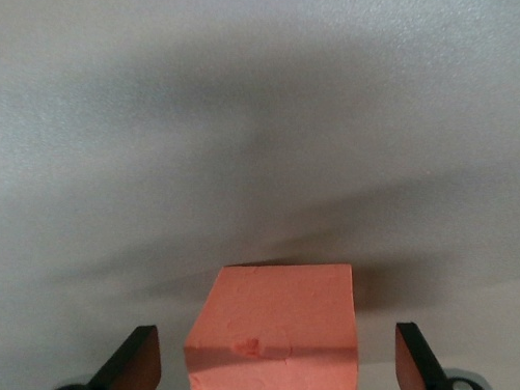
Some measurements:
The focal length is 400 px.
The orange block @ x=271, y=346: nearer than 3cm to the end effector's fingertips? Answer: yes
